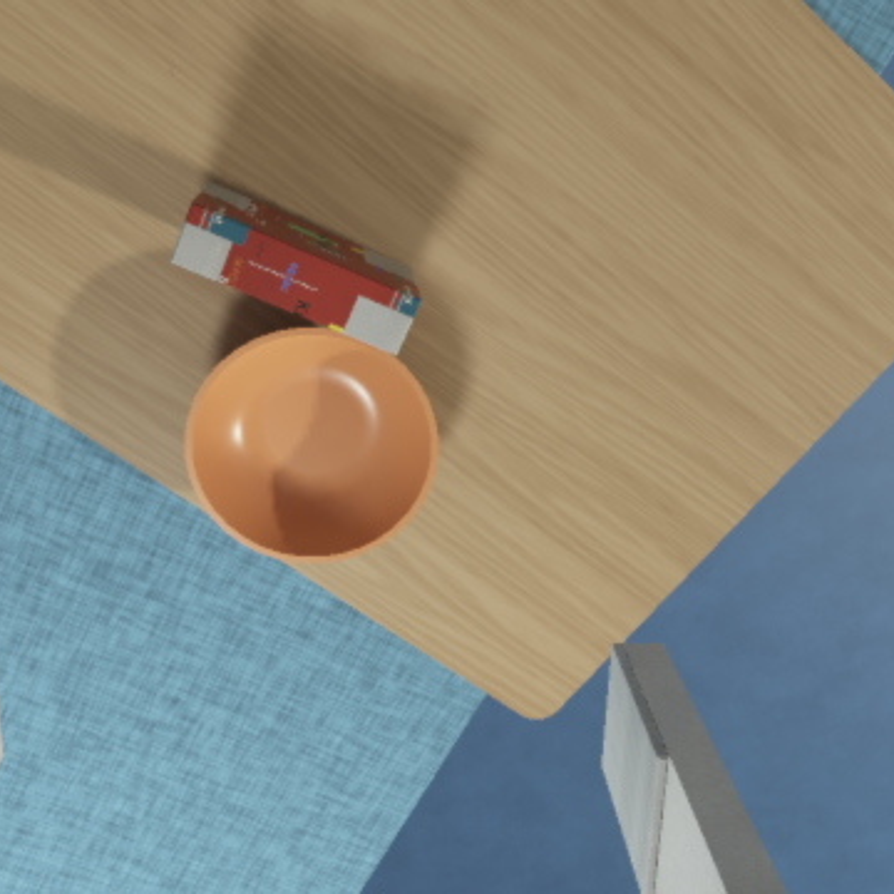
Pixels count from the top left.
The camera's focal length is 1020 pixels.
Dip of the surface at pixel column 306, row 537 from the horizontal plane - 59°
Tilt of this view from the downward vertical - 22°
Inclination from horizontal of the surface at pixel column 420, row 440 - 58°
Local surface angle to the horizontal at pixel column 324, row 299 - 0°
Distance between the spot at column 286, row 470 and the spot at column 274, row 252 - 12.0 cm
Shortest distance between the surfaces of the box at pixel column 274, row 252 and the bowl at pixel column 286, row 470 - 0.5 cm
